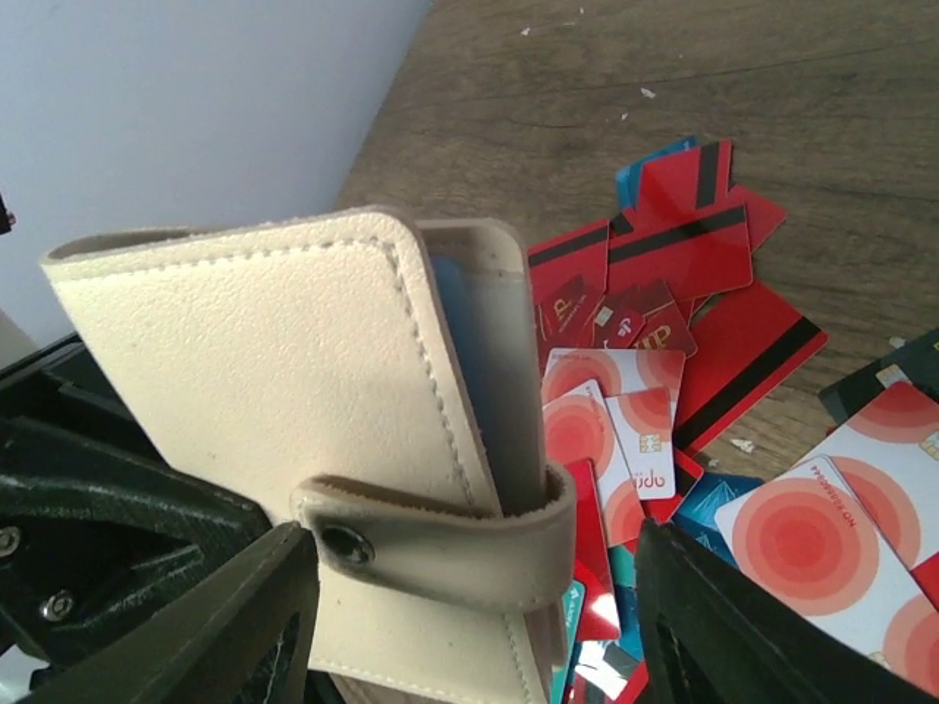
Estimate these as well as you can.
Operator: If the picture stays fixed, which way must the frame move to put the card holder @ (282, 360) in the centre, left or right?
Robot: left
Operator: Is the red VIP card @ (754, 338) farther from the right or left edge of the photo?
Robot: left
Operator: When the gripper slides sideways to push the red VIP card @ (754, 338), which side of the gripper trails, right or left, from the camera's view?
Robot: left
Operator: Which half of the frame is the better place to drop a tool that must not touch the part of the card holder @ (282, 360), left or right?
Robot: right
